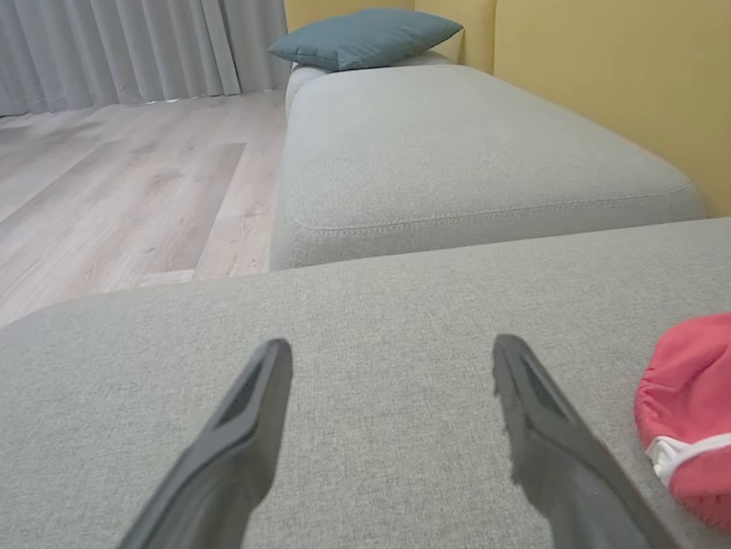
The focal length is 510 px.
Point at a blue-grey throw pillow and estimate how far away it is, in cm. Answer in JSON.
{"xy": [369, 38], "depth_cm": 153.8}
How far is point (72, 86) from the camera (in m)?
3.301
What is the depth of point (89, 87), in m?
3.320
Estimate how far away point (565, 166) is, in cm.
65.7
